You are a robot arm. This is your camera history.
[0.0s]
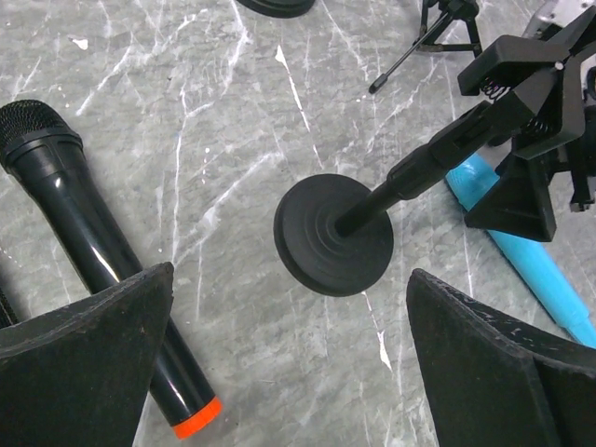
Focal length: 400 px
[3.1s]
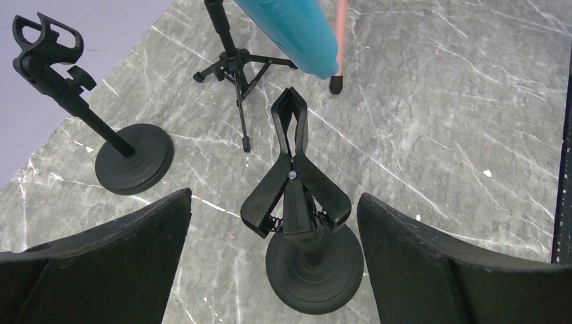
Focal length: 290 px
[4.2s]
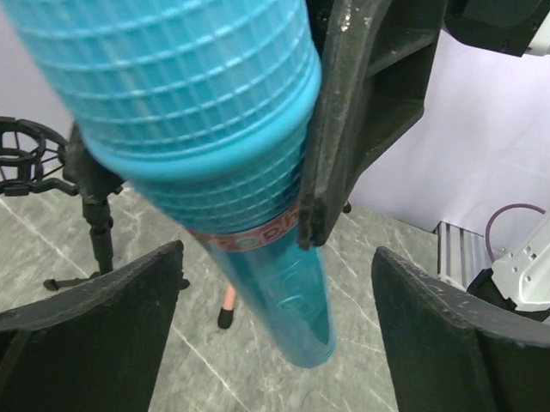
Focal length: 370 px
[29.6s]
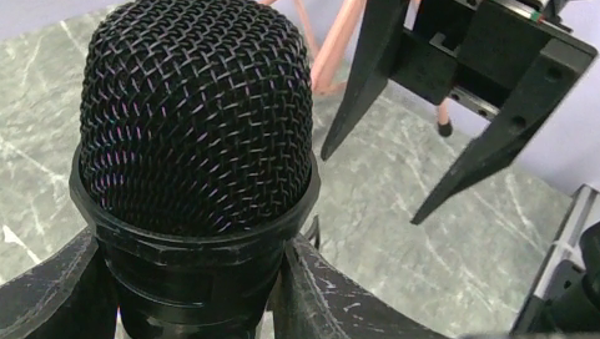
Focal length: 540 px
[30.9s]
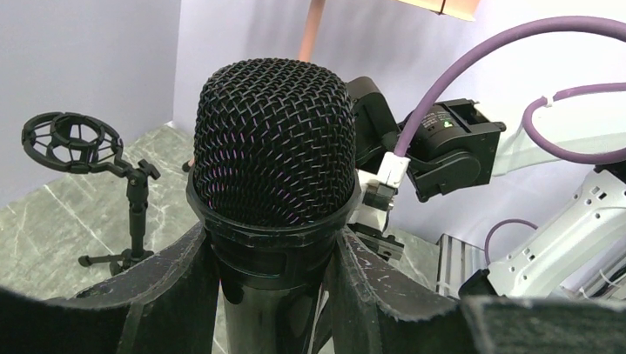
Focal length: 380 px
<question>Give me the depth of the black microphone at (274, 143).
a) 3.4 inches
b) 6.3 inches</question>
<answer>a</answer>
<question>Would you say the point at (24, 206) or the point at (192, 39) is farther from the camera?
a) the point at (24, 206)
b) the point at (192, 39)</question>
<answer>b</answer>
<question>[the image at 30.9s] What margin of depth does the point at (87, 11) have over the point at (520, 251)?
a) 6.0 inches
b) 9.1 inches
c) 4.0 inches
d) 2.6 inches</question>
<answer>c</answer>
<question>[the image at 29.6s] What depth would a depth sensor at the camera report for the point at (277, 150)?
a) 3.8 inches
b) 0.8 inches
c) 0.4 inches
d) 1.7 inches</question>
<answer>a</answer>
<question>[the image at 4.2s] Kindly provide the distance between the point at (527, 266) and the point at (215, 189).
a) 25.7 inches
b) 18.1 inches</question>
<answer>b</answer>
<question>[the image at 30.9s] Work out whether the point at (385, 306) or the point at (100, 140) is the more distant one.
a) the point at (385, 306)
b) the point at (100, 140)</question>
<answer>b</answer>
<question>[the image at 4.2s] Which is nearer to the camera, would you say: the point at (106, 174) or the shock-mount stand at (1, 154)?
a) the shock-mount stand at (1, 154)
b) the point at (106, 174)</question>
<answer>b</answer>
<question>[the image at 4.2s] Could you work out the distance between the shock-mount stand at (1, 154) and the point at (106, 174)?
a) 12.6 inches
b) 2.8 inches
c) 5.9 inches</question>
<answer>a</answer>
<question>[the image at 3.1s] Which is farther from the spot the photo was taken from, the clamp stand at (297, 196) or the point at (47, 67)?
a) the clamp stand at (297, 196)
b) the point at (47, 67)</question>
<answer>b</answer>
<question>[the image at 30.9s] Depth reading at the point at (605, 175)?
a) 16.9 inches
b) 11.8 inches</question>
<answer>a</answer>
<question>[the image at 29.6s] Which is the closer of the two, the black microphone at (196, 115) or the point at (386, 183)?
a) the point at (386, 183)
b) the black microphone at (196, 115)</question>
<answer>b</answer>
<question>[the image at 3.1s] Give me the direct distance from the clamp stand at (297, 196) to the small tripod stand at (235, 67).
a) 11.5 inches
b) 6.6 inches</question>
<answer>a</answer>
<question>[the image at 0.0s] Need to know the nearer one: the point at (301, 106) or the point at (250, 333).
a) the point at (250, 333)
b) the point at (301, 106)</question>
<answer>a</answer>
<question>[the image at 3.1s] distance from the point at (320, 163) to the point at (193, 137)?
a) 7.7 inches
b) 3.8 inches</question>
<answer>a</answer>
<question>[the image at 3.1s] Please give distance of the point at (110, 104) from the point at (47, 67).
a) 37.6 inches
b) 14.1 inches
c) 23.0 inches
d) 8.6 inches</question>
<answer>d</answer>
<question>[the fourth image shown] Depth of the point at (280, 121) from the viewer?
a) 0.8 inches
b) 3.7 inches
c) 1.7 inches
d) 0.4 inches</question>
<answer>b</answer>
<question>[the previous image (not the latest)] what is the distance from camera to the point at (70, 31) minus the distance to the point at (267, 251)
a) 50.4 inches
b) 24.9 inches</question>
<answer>b</answer>
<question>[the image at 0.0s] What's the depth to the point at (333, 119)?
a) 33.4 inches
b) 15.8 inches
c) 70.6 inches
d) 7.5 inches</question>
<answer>b</answer>
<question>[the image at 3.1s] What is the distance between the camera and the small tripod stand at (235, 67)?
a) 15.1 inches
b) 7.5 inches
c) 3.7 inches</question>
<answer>a</answer>
